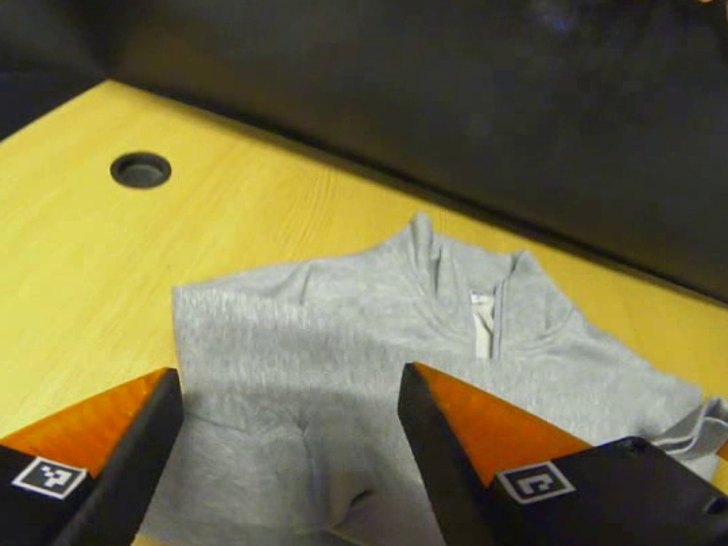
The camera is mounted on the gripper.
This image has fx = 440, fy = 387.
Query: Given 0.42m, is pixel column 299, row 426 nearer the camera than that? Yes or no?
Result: Yes.
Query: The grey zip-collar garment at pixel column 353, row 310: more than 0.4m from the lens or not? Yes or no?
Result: No.
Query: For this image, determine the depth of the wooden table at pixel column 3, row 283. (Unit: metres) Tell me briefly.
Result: The depth is 0.194m.
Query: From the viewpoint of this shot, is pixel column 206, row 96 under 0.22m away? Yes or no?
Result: No.
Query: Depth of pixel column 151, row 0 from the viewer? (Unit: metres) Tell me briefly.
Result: It's about 0.277m away.
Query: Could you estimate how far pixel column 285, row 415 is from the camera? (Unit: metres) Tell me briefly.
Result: Its depth is about 0.213m.
